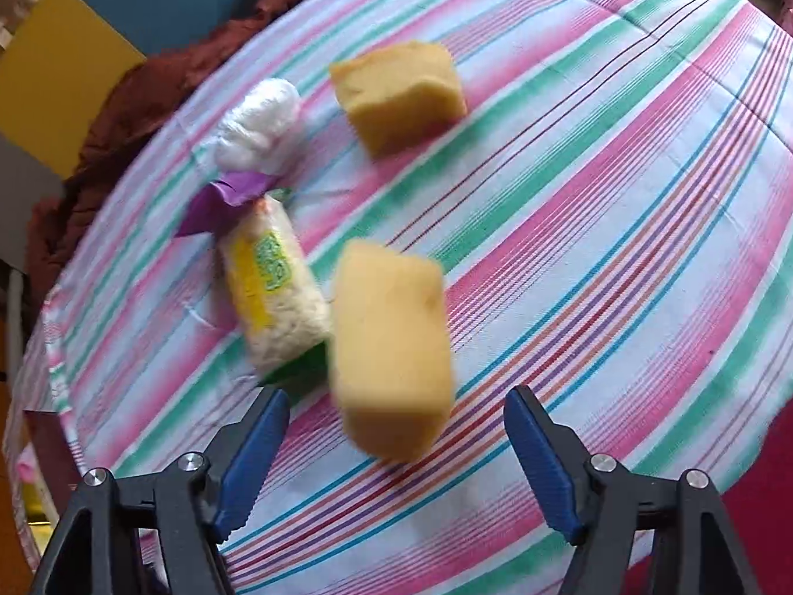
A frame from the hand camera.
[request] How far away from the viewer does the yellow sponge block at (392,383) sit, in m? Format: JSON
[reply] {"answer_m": 0.114}
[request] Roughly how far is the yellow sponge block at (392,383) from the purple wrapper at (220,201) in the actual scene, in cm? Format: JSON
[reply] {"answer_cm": 14.6}
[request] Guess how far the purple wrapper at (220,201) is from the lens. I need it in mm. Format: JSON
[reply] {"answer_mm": 184}
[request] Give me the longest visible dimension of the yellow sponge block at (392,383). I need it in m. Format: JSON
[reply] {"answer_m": 0.082}
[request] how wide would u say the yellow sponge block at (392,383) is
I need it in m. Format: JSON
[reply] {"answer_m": 0.042}
